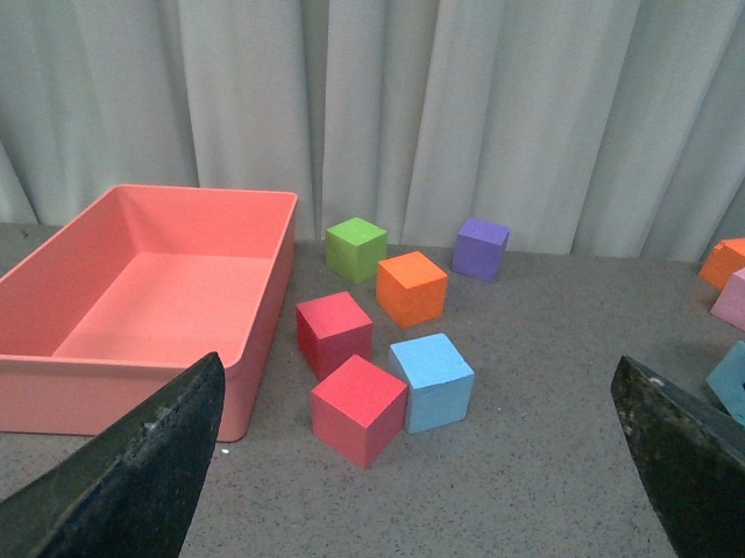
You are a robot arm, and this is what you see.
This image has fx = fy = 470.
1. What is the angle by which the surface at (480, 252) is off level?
90°
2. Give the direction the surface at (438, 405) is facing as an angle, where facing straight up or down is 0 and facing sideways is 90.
89°
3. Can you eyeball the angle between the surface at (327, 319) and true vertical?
89°
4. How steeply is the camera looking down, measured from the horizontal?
33°
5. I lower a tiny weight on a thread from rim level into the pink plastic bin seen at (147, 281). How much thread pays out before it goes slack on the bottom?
0.099 m
